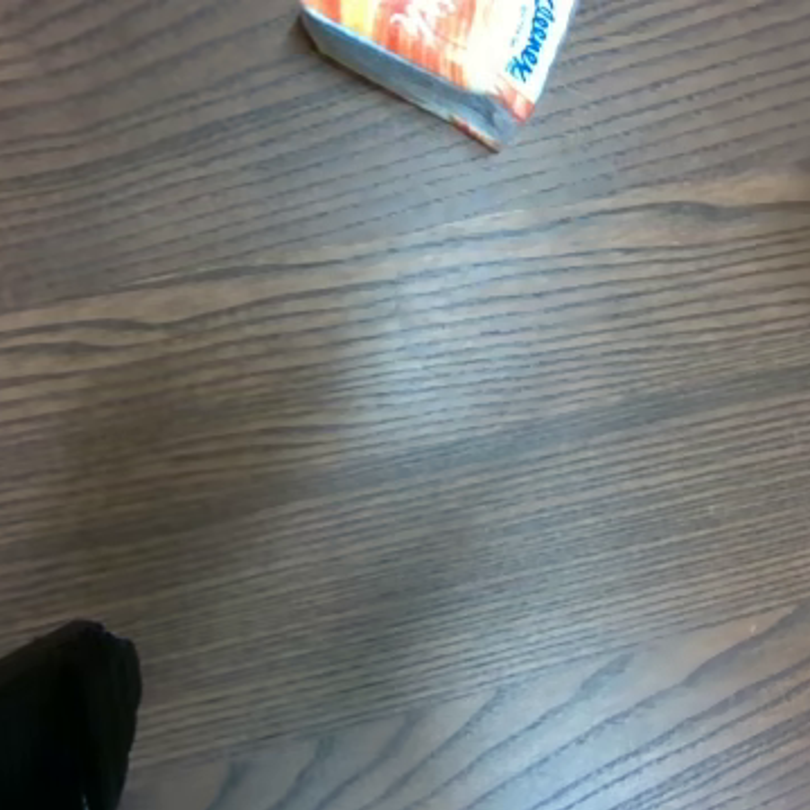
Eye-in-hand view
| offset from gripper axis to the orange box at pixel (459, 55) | 0.3 cm left / 7.1 cm up |
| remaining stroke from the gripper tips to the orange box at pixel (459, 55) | 16.9 cm |
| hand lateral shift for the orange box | 0.3 cm left |
